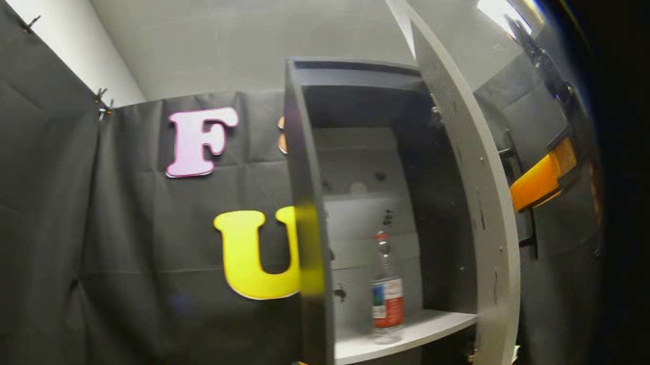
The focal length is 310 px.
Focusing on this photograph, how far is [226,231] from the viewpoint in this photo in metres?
0.927

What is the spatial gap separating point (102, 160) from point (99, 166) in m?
0.035

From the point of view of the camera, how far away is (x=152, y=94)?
289.0 centimetres

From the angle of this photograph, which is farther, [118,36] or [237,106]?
[118,36]

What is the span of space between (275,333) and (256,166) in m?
0.662

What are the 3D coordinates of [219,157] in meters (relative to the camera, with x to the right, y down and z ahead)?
(-0.390, -0.115, 1.102)

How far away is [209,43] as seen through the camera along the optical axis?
2.346m

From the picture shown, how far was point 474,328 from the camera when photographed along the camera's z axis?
1.791 feet

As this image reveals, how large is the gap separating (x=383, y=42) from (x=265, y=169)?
210.9 cm

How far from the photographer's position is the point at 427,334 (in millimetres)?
502

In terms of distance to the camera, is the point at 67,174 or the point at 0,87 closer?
the point at 0,87

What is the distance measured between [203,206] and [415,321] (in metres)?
0.780

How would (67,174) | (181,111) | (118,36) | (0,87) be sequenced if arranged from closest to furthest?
(0,87)
(67,174)
(181,111)
(118,36)

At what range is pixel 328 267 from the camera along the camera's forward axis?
481mm

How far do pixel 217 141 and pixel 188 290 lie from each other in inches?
25.41

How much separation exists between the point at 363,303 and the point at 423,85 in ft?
2.154

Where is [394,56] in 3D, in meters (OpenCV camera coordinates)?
(0.733, -1.336, 2.615)

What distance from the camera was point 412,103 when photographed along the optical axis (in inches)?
30.79

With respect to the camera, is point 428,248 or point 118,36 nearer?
point 428,248

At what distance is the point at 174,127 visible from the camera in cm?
114.1

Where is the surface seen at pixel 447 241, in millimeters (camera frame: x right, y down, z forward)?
(321, 154, 724)

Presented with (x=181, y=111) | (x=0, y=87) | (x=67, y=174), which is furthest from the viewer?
(x=181, y=111)

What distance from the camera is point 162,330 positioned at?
745 mm
